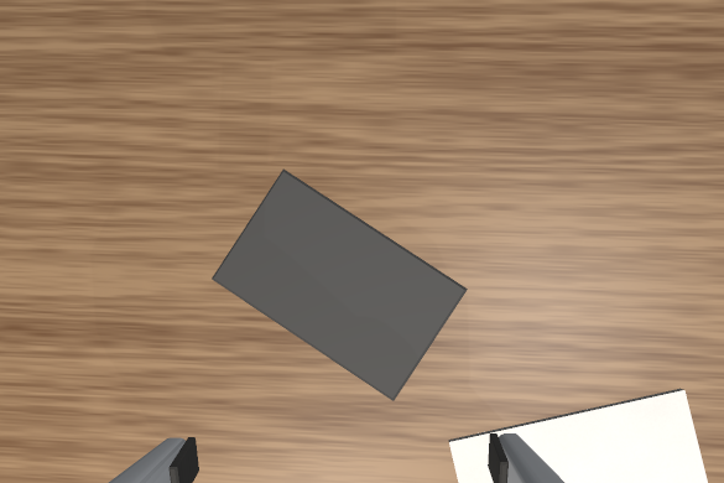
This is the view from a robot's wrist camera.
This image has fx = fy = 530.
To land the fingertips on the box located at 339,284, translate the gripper 0.2 cm to the left, 4.0 cm up and 2.9 cm forward.
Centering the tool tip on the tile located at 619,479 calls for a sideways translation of 9.8 cm to the right.
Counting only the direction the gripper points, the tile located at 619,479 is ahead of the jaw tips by 4.0 cm.
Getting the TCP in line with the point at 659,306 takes 11.6 cm to the right and 2.1 cm up.
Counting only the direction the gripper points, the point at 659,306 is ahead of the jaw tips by 6.1 cm.
